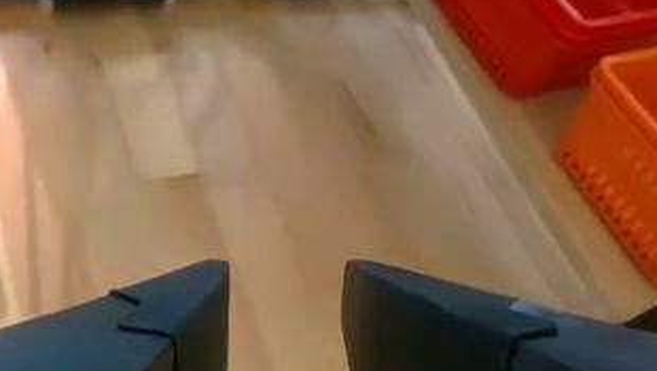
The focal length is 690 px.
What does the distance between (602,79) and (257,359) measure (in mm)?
256

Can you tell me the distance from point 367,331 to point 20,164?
42.2 centimetres

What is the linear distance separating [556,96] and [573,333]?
380 millimetres

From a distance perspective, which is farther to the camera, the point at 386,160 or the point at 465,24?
the point at 386,160

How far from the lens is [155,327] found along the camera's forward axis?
0.224 feet

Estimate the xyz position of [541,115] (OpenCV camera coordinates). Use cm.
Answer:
(12.2, -4.1, 42.1)

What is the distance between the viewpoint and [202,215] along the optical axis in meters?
0.487

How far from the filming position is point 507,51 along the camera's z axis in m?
0.407

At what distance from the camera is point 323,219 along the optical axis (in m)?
0.524

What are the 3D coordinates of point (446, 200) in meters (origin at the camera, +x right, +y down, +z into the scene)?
(0.093, 0.012, 0.581)

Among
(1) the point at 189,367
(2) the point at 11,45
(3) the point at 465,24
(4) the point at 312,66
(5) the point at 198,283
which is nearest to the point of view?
(1) the point at 189,367

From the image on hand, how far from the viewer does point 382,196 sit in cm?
55.8

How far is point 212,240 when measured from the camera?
0.477 metres

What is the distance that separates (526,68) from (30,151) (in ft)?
1.076

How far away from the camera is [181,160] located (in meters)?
0.507

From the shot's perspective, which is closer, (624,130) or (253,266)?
(624,130)

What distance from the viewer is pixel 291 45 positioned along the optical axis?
0.626 meters

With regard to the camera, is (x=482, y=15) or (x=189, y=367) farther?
(x=482, y=15)

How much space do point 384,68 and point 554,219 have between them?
0.975ft

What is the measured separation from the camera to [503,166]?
627 mm

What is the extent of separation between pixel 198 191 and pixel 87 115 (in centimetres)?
10.3

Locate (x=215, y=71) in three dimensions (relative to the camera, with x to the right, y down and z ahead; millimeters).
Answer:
(-97, -97, 574)

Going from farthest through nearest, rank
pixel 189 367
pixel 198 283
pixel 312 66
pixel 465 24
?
pixel 312 66 > pixel 465 24 > pixel 198 283 > pixel 189 367
